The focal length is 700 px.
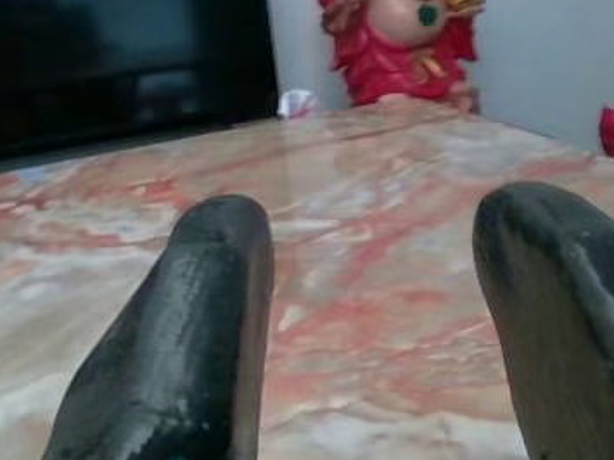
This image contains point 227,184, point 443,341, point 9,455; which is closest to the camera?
point 9,455

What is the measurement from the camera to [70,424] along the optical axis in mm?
63

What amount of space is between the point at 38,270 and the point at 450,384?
34.1 centimetres

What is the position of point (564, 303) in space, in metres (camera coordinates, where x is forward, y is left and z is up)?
(0.073, -0.027, -0.008)

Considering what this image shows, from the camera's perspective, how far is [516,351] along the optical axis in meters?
0.090

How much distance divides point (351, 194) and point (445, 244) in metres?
0.143

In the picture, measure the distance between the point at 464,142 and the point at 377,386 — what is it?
0.456 m

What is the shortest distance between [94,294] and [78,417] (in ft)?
1.430

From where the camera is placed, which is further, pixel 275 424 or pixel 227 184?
pixel 227 184

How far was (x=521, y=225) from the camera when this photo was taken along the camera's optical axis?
87 millimetres

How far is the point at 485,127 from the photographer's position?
806 mm

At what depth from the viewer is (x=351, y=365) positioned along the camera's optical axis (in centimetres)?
36.6

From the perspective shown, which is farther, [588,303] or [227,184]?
[227,184]

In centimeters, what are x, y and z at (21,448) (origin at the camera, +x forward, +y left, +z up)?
(32.7, 13.8, -10.6)

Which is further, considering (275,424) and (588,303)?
(275,424)

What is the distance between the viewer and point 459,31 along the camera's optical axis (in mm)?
1439

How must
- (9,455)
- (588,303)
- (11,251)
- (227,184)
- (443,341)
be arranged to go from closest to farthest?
(588,303)
(9,455)
(443,341)
(11,251)
(227,184)

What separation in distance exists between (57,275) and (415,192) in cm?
30.6

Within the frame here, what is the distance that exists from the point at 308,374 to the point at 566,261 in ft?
0.977

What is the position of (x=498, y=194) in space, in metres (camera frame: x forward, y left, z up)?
(0.096, -0.026, 0.005)

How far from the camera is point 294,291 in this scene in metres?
0.452

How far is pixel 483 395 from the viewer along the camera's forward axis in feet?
1.090

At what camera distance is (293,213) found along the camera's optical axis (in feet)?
1.932
